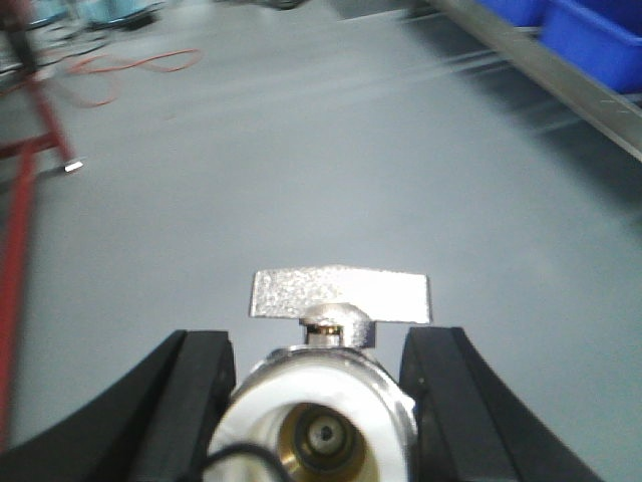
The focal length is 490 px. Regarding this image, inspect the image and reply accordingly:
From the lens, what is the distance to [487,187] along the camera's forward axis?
1670mm

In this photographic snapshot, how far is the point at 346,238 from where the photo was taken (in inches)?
59.97

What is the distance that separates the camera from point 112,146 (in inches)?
73.23

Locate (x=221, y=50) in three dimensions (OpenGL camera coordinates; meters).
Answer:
(-0.410, 0.794, -2.346)

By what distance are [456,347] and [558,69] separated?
171.8 cm

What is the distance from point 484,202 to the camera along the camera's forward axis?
1.624 m

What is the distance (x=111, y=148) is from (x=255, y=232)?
2.326 feet

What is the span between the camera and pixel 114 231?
1564 mm

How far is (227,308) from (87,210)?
633 mm

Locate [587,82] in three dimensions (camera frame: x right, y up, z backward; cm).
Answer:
(83.1, 40.5, -148.4)

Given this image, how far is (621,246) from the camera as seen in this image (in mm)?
1490

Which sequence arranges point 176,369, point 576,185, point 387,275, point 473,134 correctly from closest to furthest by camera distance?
1. point 176,369
2. point 387,275
3. point 576,185
4. point 473,134

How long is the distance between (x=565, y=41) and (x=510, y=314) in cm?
87.8

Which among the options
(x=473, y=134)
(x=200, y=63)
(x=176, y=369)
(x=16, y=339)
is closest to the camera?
(x=176, y=369)

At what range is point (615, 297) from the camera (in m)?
1.366

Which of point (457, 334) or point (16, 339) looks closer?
point (457, 334)

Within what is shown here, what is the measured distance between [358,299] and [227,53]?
2272mm

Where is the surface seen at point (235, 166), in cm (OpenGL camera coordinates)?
(-26.0, 18.8, -176.5)

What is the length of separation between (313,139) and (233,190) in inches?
15.36

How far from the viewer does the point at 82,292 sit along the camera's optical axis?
1.405 meters

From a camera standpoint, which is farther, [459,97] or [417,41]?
[417,41]

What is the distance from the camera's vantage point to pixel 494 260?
1.456 metres

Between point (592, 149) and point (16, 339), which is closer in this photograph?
point (16, 339)
